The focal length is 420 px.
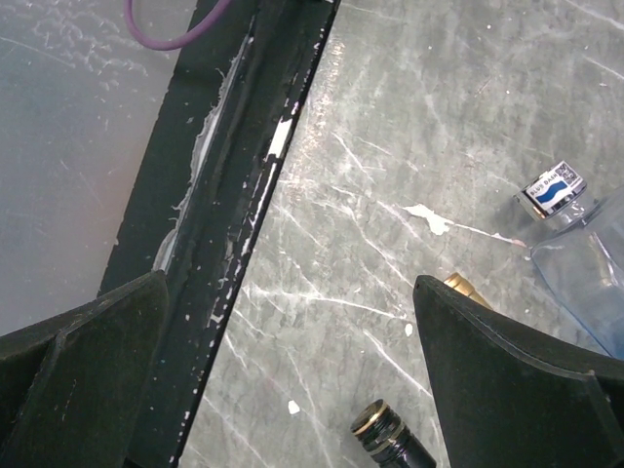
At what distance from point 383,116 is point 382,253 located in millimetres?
106

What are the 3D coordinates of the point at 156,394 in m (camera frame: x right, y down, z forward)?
(-0.129, 0.132, 0.346)

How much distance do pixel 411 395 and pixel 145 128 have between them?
30.8cm

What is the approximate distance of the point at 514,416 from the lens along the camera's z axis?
3.02 inches

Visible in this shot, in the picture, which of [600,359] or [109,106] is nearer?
[600,359]

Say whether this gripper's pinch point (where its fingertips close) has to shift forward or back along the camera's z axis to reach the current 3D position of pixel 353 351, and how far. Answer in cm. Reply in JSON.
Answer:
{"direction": "forward", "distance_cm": 16.9}

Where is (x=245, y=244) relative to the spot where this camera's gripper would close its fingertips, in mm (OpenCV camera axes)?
(-46, -10, 193)

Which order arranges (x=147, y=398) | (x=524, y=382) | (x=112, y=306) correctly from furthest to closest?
(x=147, y=398) → (x=112, y=306) → (x=524, y=382)

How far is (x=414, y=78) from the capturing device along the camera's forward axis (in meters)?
0.326

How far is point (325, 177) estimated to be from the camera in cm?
33.4

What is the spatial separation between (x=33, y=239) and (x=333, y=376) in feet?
0.978

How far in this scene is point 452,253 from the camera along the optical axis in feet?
1.015

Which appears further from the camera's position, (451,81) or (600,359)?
(451,81)

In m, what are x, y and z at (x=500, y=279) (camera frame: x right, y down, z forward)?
(0.133, 0.032, 0.301)

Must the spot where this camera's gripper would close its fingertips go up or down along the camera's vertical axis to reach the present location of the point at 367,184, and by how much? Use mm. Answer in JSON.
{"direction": "up", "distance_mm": 56}

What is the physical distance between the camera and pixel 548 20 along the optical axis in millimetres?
309

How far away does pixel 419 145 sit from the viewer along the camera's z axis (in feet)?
1.052

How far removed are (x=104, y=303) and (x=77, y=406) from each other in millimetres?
26

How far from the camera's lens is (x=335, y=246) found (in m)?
0.328

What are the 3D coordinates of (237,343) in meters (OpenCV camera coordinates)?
(-0.060, 0.087, 0.337)

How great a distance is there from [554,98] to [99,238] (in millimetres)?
379

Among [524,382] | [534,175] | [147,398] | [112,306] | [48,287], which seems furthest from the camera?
[48,287]

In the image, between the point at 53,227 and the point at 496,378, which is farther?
the point at 53,227

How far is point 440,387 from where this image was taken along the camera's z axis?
0.120 metres

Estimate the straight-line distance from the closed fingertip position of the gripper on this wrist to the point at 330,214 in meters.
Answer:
0.186

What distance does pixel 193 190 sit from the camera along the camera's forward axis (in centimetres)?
35.2

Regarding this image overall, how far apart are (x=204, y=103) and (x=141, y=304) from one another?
0.266 m
